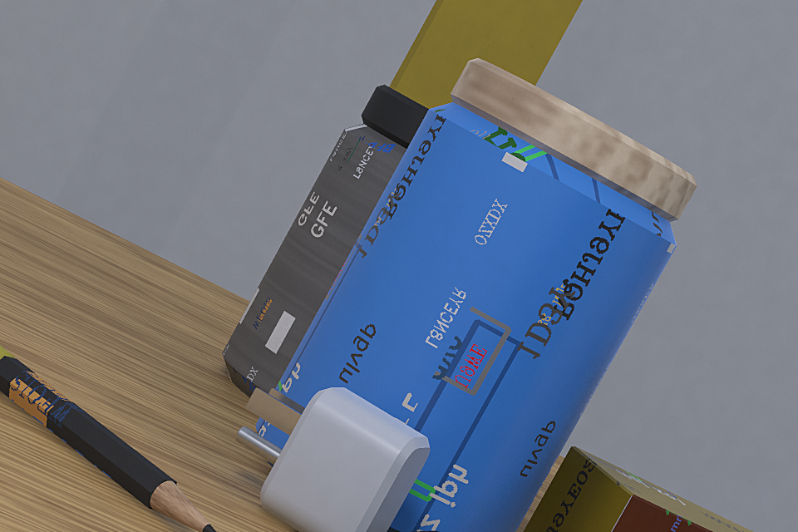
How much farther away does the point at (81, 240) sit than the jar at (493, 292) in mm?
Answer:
approximately 252 mm
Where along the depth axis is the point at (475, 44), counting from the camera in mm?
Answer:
approximately 2933 mm
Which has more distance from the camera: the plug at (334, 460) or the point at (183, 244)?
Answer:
the point at (183, 244)
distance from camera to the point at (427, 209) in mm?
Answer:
approximately 570 mm
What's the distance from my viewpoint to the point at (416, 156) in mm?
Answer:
approximately 582 mm
